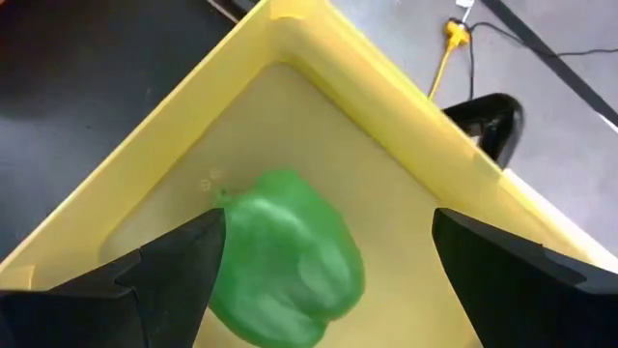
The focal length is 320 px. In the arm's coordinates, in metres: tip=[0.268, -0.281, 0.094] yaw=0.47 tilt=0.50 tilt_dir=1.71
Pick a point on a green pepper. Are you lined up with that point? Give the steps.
Green pepper: pixel (291, 279)
Going straight down, the gripper lands at: (321, 221)
Error right in the image ≈ -0.013 m
Error up in the image ≈ -0.024 m
Image right, in the arm's axes = (cos(yaw), sin(yaw)) = (cos(0.47), sin(0.47)) = (0.892, 0.453)
Image up, in the arm's axes = (-sin(yaw), cos(yaw)) = (-0.453, 0.892)
Move = error right × image right + error up × image up = -0.013 × (0.892, 0.453) + (-0.024) × (-0.453, 0.892) = (-0.001, -0.027) m
Goal = tip + move = (0.268, -0.281) + (-0.001, -0.027) = (0.267, -0.308) m
Distance to move = √((-0.001)² + (-0.027)²) = 0.027 m
Lined up (within 0.02 m)? 0.027 ≥ 0.02, so no
